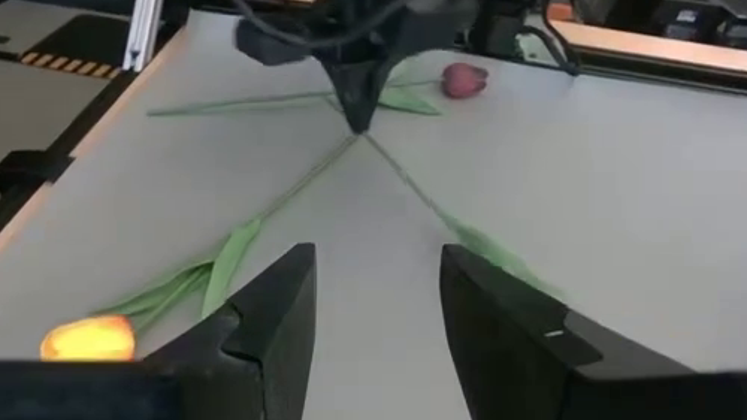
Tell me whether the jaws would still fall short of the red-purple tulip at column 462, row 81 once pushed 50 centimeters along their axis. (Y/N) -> N.
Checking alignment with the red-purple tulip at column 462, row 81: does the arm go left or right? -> Right.
